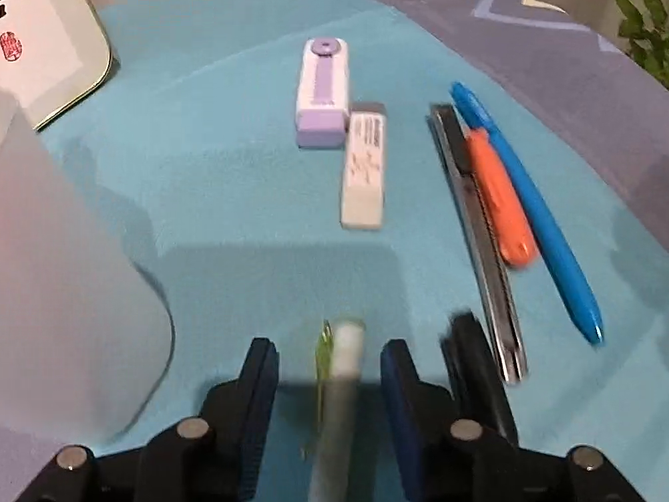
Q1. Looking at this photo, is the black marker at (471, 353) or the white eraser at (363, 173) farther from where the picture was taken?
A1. white eraser

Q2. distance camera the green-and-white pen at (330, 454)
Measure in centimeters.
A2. 11.1

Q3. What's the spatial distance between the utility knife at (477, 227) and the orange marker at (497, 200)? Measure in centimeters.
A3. 1.4

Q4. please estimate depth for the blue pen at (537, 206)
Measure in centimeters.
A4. 14.9

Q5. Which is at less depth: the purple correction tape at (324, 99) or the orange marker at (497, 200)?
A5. orange marker

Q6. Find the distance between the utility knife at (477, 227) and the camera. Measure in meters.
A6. 0.147

